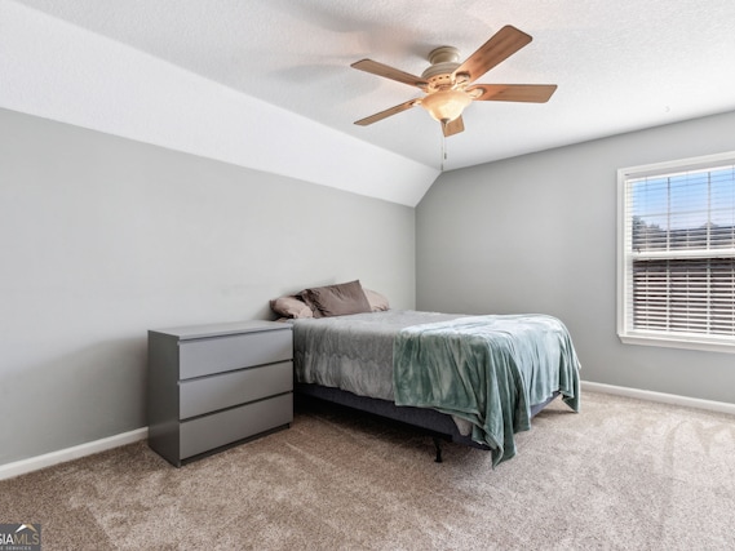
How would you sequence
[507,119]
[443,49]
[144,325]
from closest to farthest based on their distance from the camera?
[443,49]
[144,325]
[507,119]

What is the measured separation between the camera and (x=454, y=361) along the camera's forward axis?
6.88 feet

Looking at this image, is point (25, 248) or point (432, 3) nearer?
point (432, 3)

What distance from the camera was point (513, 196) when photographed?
4.11 metres

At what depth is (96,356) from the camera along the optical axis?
7.95 feet

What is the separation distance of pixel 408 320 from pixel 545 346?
1.05m

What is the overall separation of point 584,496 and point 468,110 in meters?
2.65

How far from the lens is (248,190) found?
3255 mm

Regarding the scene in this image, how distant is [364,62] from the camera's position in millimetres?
1823

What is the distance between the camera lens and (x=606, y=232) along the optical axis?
11.6 ft

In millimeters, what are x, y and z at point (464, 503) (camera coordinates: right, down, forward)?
(462, 1086, 1805)

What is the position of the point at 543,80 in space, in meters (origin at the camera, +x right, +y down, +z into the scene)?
(1.17, -1.30, 2.52)

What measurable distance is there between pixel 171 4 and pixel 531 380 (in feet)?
8.89

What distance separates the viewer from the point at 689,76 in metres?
2.45

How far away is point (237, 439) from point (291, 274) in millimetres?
1570

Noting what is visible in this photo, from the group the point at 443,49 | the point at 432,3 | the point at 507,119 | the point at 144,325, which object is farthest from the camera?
the point at 507,119

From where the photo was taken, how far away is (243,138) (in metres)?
3.03

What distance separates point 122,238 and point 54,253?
1.20 feet

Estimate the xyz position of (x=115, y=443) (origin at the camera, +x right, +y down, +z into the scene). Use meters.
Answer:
(-1.62, 1.08, 2.48)

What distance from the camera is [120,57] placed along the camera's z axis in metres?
2.18

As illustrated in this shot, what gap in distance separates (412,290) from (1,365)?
3872mm

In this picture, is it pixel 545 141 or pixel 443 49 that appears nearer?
pixel 443 49
